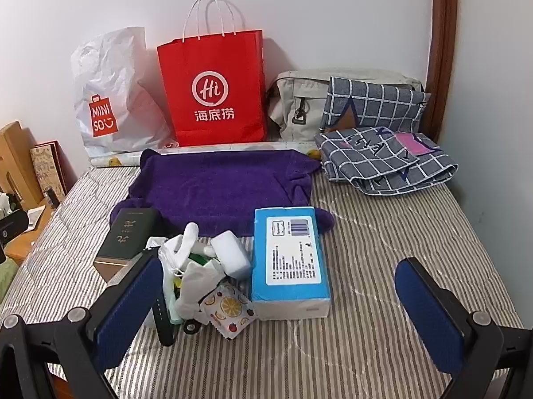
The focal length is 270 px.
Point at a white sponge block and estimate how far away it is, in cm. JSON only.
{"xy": [230, 253], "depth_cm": 31.0}
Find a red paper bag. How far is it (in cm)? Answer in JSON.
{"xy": [213, 75], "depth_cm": 55.9}
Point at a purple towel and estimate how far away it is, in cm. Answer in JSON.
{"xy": [215, 191], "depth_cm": 52.5}
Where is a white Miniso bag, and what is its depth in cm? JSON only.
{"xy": [117, 113], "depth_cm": 54.1}
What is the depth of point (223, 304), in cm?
31.7
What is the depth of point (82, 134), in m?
0.576
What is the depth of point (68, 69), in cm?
60.6
